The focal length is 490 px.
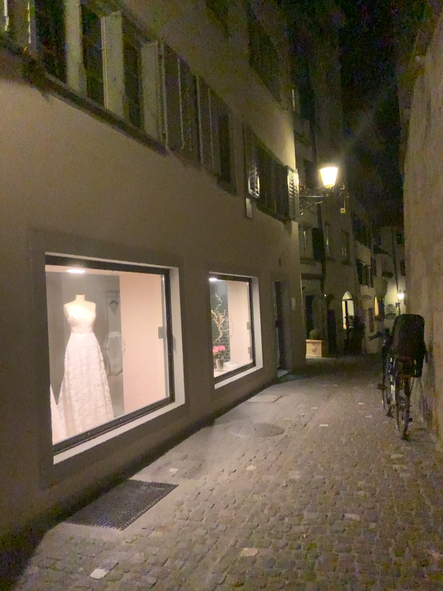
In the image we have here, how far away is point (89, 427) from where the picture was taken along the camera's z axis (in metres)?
4.62

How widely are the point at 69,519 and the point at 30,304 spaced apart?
64.1 inches

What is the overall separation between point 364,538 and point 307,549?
1.25 ft

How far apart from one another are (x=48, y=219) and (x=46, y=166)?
430mm

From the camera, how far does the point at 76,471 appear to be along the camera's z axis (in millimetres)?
4125

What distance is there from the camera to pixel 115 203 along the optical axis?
4.93m

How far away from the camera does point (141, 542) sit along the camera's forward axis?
10.7 feet

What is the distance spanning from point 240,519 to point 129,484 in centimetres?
125

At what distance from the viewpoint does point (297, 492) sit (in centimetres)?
387

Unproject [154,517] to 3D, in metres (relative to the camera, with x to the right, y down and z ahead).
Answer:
(-0.49, 1.68, 3.62)

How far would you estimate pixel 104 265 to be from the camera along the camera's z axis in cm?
475

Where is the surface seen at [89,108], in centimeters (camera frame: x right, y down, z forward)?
(-123, -169, 461)

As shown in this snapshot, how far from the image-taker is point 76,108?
14.4ft

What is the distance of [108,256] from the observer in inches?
187

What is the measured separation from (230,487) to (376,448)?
5.46 feet

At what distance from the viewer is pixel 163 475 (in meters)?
4.43

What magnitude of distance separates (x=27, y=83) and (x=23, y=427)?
263 cm

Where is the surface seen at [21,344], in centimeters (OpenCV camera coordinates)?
(-146, 40, 360)
